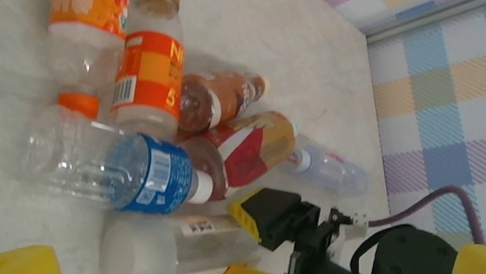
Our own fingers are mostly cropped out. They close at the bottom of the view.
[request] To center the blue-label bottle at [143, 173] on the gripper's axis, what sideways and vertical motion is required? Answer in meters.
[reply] 0.083 m left and 0.097 m down
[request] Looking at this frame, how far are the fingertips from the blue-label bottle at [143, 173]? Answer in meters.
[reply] 0.221 m
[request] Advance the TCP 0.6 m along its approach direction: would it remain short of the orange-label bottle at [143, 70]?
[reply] No
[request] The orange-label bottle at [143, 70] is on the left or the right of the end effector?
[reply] Left
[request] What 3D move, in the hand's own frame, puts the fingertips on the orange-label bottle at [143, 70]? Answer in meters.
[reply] 0.091 m left, 0.038 m down and 0.246 m forward
